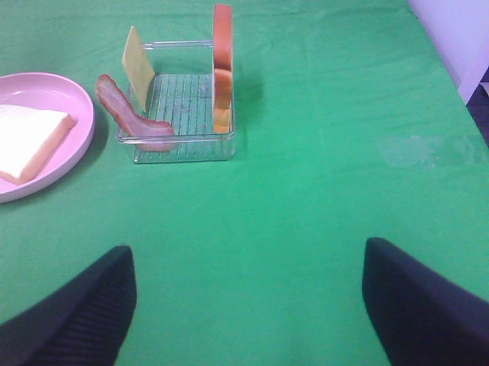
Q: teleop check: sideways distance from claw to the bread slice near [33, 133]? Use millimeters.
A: 241 millimeters left
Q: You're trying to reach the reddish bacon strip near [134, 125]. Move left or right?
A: left
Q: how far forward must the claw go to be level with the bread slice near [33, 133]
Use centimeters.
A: around 34.3 centimeters
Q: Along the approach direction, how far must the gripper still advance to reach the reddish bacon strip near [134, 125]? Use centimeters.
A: around 33.5 centimeters
